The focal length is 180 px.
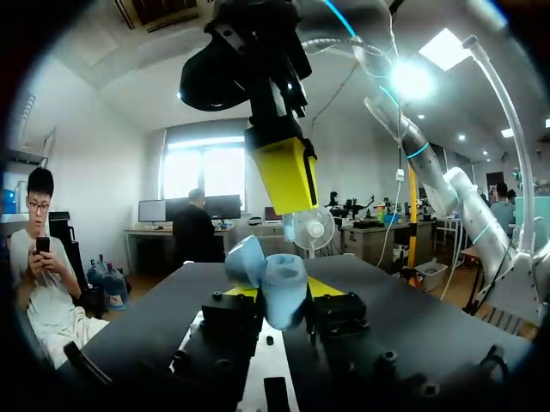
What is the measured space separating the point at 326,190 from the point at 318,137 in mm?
914

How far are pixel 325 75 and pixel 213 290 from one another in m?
2.47

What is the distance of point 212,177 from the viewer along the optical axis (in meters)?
2.81

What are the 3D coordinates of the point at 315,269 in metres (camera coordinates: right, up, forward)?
(0.107, -0.196, 0.563)

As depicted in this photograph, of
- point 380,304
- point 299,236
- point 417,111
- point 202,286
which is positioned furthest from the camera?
point 417,111

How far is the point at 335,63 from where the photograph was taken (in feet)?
5.07

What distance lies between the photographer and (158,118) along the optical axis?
7.137 ft

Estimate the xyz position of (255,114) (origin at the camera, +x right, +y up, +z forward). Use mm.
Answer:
(-14, 50, 84)

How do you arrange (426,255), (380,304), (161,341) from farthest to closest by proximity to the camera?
(426,255)
(380,304)
(161,341)

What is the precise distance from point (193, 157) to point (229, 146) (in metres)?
0.68

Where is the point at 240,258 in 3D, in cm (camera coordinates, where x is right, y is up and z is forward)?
(-2.3, -2.6, 9.2)

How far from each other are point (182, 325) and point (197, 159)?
304.2 cm

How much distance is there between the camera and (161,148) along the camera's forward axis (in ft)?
8.51

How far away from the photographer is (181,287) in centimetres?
41.4

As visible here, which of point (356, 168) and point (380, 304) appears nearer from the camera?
point (380, 304)

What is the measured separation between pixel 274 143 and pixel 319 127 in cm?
313.5

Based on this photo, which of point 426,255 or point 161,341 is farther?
point 426,255

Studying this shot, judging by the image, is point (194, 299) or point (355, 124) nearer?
point (194, 299)

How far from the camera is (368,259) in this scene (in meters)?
1.40

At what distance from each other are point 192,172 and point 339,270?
294.1cm

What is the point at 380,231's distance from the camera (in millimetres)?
1414

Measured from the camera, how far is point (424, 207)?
1615 mm

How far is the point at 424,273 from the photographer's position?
119.3 centimetres
